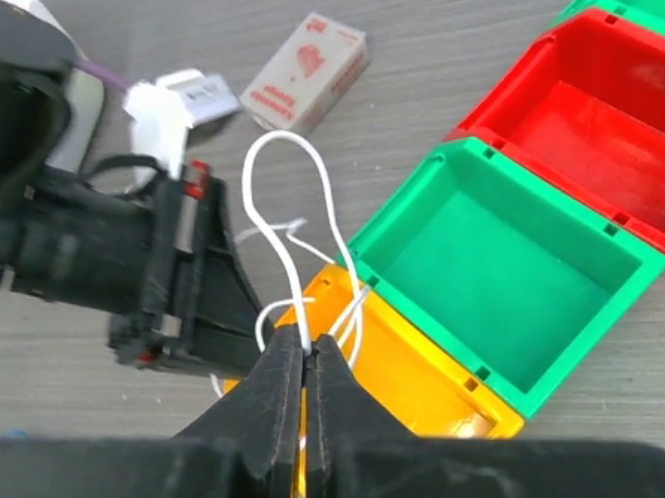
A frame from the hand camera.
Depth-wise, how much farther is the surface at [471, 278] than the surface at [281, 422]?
Looks like 34.4cm.
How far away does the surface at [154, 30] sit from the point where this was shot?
64.9cm from the camera.
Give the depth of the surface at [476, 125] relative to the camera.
43.1cm or so.
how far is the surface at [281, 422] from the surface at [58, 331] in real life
51.0cm
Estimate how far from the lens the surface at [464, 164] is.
I'd say 41.0cm.
